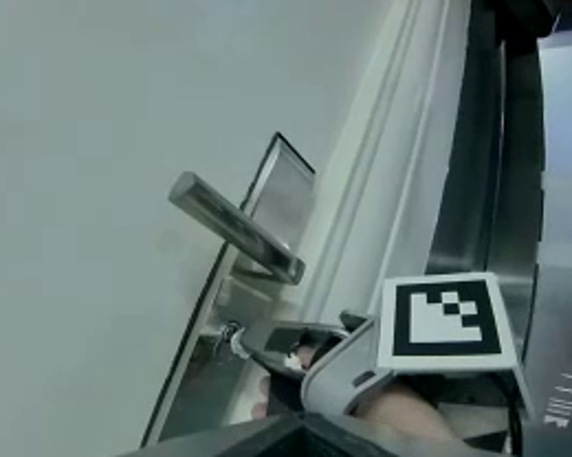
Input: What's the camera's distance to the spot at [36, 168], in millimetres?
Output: 183
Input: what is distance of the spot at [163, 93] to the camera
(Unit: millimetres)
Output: 247
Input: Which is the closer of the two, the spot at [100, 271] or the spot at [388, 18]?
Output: spot at [100, 271]
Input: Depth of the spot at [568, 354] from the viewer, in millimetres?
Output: 461
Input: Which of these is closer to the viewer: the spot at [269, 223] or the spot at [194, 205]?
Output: spot at [194, 205]
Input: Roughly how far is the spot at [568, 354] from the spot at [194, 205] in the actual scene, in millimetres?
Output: 665
